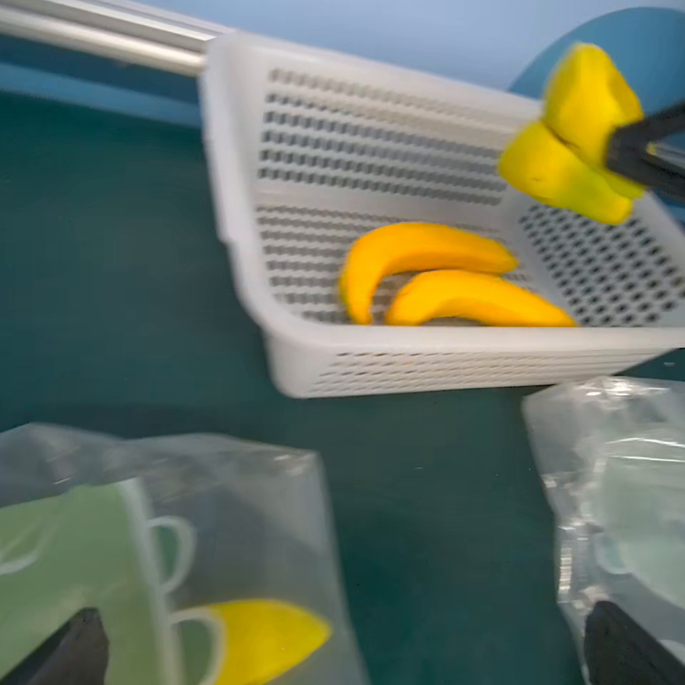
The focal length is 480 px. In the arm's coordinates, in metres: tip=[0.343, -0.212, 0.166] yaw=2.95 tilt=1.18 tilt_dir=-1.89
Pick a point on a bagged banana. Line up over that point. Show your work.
Bagged banana: pixel (263, 646)
Where the gripper would land: (255, 668)
Offset right in the picture: about 0.002 m
Offset up in the picture: about 0.006 m
Picture right, in the arm's axes = (cos(yaw), sin(yaw)) = (cos(2.95), sin(2.95)) = (-0.982, 0.190)
Picture up, in the arm's axes = (-sin(yaw), cos(yaw)) = (-0.190, -0.982)
Move = offset right * picture right + offset up * picture up = 0.002 * (-0.982, 0.190) + 0.006 * (-0.190, -0.982) = (-0.003, -0.006) m
New position = tip + move = (0.343, -0.212) + (-0.003, -0.006) = (0.340, -0.218) m
Distance to move = sqrt((-0.003)^2 + (-0.006)^2) = 0.007 m
Lined up already (within 0.02 m)? 0.007 < 0.02, so yes
